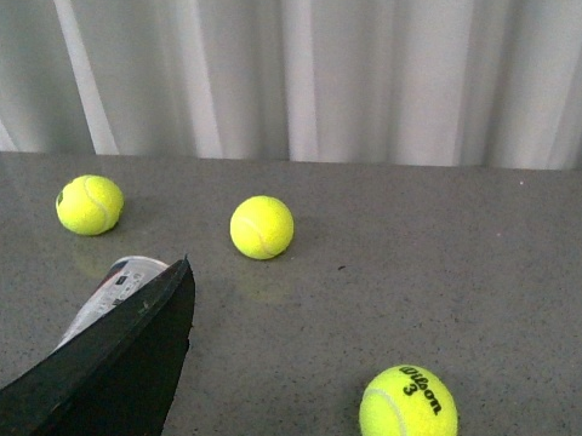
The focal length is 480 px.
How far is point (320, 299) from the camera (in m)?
0.47
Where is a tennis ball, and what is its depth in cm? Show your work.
Position in the image: (408, 411)
Edges: (359, 409), (456, 409)
Apparent size = 456 - 359 = 97 px
True size ≈ 6.7 cm
Distance = focal length × true size / apparent size = 480 × 6.7 / 97 = 33.2 cm
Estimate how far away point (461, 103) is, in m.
0.67
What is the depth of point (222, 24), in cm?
61.4
